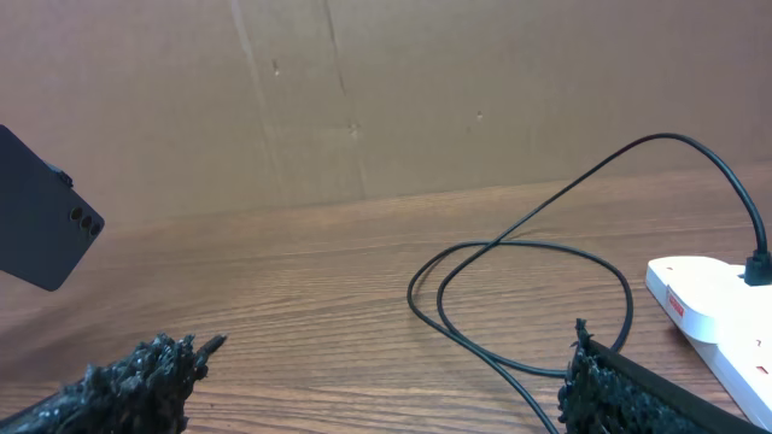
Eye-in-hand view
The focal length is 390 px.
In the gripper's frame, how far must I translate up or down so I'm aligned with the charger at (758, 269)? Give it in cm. down 6.7 cm
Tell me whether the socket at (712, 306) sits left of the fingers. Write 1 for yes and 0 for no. 0
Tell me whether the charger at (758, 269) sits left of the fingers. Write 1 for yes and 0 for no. 0
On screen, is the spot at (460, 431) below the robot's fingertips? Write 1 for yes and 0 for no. 1
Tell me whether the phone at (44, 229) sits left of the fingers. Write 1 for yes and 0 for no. 1
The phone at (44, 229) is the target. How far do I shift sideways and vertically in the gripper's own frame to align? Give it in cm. left 26.7 cm, then down 6.6 cm
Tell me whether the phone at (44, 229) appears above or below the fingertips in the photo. above
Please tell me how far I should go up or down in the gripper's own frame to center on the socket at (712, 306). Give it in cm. down 9.1 cm
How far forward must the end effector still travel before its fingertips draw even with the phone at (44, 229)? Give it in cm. 19.8 cm
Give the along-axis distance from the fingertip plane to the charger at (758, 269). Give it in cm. 14.7 cm
